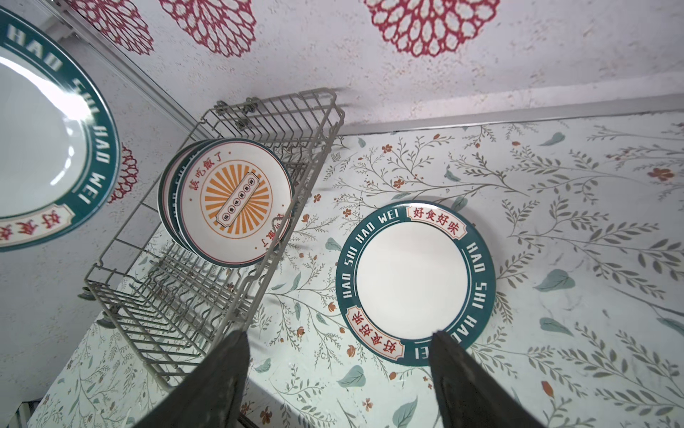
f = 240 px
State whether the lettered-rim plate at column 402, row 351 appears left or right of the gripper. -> My answer: right.
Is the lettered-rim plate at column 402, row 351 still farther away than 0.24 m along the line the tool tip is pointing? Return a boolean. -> false
